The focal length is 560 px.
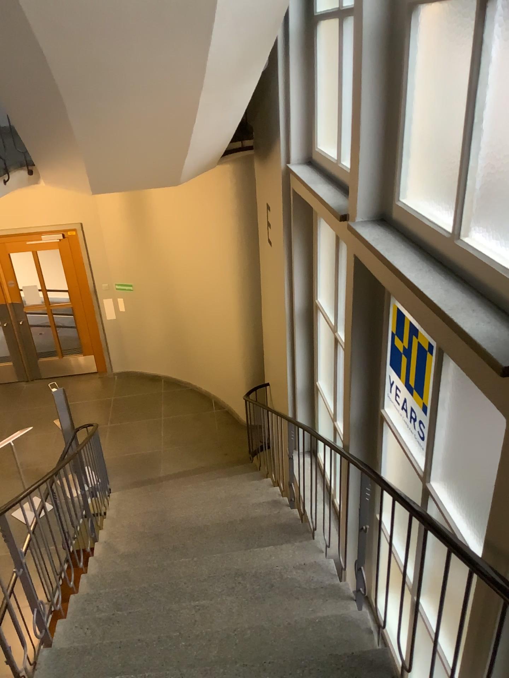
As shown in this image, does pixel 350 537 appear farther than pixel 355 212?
Yes

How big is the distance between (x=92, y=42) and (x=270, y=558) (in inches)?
124

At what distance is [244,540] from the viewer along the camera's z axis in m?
4.05

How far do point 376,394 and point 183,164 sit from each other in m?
2.45

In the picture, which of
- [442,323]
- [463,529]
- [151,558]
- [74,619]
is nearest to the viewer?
[442,323]

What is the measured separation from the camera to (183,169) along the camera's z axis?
459 centimetres

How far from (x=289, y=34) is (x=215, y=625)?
390 centimetres

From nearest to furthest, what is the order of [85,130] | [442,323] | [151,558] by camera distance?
[442,323]
[85,130]
[151,558]

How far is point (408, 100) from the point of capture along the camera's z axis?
8.28 ft

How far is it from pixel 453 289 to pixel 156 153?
2.68m

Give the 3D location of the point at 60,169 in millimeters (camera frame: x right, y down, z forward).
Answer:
(-1486, -1253, 4332)

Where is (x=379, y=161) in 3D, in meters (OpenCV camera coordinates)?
(0.63, -0.85, 2.81)

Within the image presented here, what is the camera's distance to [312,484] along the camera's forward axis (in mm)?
4012

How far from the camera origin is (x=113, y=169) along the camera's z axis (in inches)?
170

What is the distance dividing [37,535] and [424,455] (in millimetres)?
2079

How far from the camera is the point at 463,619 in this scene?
196cm

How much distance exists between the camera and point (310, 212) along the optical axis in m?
4.45

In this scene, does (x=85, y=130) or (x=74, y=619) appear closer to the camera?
(x=74, y=619)

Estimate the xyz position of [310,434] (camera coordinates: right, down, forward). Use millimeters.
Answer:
(416, 753, 4105)

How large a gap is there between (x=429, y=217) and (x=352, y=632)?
77.2 inches

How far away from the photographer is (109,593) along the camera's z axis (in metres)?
3.34

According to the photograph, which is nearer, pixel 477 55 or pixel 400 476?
pixel 477 55

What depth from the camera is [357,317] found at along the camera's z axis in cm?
328
